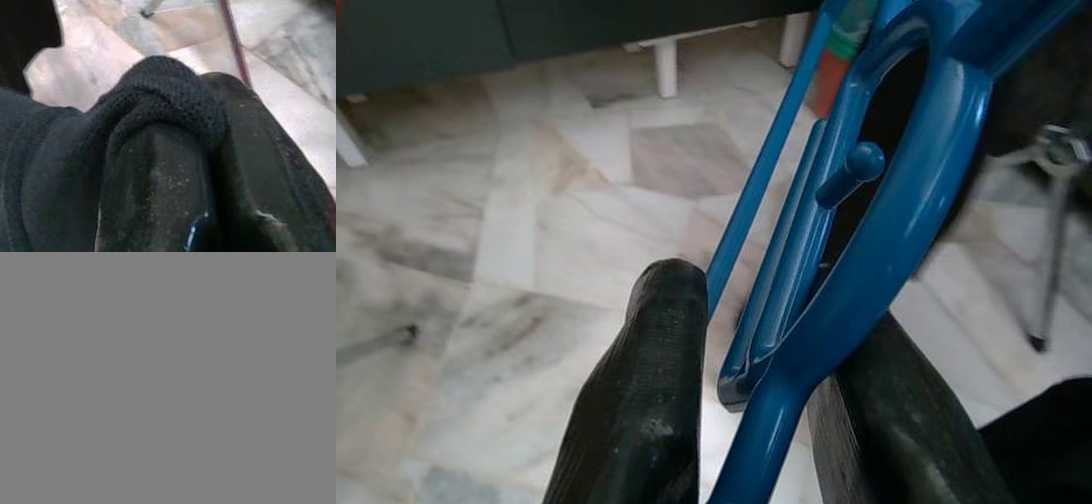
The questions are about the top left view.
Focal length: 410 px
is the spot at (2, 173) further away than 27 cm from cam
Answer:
nope
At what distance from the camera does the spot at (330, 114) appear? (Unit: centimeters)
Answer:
approx. 88 cm
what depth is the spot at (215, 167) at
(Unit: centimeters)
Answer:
approx. 7 cm
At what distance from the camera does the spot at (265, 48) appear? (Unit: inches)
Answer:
approx. 38 in
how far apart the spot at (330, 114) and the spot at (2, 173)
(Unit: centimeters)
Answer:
approx. 85 cm
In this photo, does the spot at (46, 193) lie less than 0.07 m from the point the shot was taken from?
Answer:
nope
